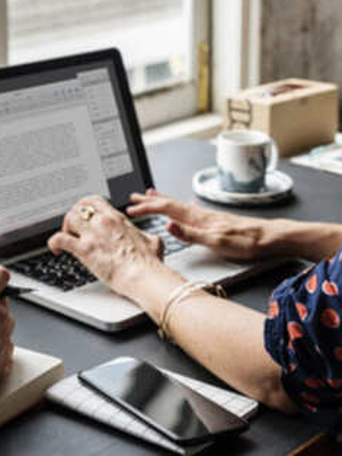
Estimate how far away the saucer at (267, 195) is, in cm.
165.0
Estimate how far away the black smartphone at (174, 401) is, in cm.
94.5
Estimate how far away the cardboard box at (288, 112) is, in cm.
202.1
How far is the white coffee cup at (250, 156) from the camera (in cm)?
162.4
